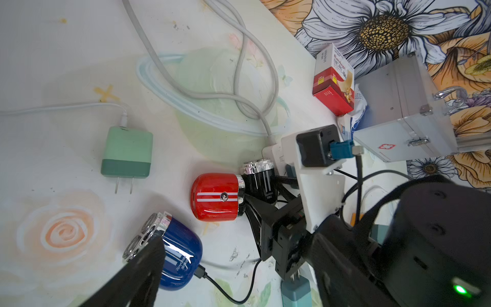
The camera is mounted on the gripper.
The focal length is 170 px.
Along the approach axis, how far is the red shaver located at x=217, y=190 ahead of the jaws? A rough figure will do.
10 cm
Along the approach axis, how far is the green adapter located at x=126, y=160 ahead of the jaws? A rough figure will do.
8 cm
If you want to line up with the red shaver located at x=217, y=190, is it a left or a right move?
left
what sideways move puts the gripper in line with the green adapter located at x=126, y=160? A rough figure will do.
left by 11 cm
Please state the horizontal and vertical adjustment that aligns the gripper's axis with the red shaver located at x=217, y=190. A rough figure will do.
left by 3 cm, then down by 5 cm
